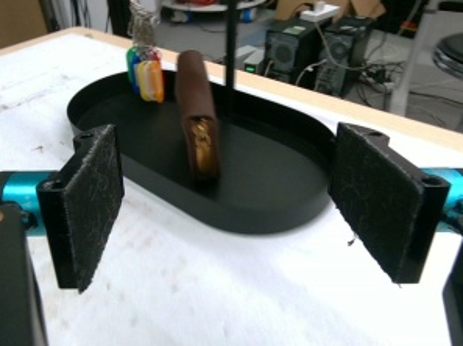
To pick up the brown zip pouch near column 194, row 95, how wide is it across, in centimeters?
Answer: around 2.4 centimeters
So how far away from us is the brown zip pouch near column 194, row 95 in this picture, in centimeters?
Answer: around 25.7 centimeters
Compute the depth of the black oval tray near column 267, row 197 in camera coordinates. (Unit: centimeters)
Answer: around 28.6 centimeters
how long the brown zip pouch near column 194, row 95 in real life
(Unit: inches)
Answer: around 4.5 inches
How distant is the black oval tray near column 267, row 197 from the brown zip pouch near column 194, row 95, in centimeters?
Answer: around 10.4 centimeters
